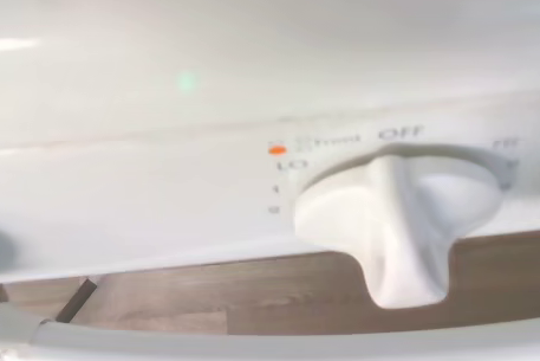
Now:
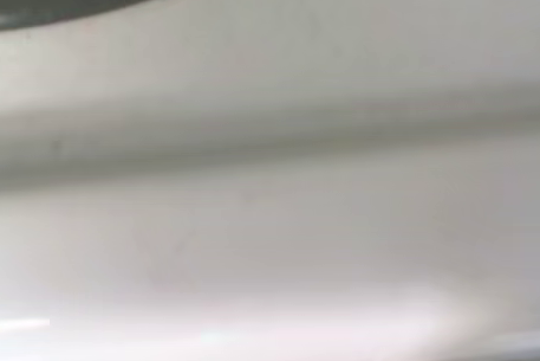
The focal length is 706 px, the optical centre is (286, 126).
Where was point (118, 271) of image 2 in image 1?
out of view
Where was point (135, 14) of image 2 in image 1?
out of view
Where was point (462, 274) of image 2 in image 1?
[293, 9]
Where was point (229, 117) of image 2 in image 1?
out of view
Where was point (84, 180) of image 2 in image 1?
out of view
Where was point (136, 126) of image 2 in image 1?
out of view
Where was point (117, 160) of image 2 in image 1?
out of view
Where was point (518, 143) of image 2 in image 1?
out of view
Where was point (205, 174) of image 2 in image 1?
out of view
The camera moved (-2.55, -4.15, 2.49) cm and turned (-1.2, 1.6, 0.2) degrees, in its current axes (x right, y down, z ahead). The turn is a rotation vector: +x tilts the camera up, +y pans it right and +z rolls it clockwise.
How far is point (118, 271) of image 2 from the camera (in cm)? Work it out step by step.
In image 1: out of view, so can't triangulate
Depth ≈ 8.9 cm
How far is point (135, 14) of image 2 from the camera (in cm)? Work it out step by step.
In image 1: out of view, so can't triangulate
Depth ≈ 10.0 cm
